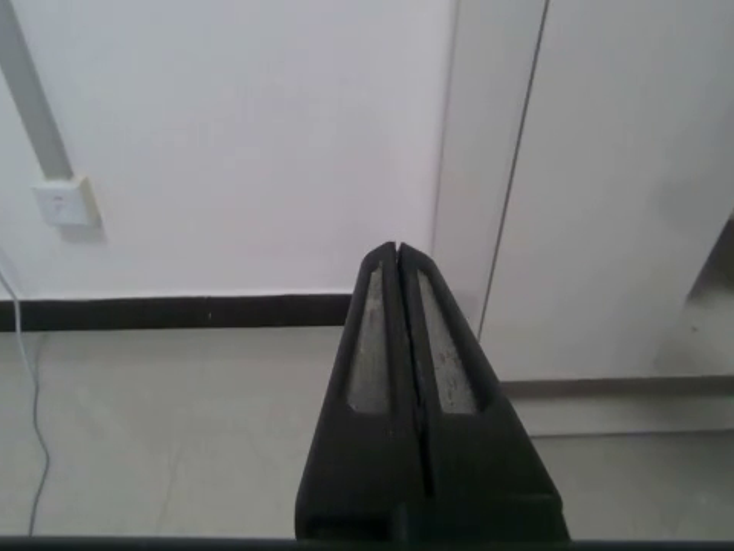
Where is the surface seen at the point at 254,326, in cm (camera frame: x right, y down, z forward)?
(-16.9, 7.6, 74.2)

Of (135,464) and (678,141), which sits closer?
(678,141)

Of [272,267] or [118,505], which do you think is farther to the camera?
[272,267]

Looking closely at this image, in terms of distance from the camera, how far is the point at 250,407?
2.143ft

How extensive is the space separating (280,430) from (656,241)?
0.47m

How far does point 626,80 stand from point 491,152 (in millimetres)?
106

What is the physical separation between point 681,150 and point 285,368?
525 millimetres

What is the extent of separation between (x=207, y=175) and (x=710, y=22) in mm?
518

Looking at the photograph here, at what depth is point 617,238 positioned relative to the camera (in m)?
0.45

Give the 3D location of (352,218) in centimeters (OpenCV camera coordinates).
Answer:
(-2.1, -7.7, 67.0)

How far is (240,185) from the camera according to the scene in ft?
2.08

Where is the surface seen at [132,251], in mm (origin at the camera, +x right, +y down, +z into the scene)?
(-321, -32, 672)

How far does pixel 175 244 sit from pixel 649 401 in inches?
26.64

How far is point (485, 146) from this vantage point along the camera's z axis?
0.41 metres

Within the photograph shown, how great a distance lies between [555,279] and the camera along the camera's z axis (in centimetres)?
47.6

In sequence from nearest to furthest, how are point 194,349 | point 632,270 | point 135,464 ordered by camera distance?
point 632,270, point 135,464, point 194,349

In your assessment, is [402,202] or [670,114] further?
[402,202]

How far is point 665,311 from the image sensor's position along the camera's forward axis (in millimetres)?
515

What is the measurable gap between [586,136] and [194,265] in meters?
0.52

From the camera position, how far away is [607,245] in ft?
1.50

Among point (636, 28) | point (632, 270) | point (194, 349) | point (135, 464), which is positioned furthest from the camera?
point (194, 349)

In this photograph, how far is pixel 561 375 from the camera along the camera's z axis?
0.56m

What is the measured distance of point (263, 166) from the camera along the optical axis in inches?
24.44
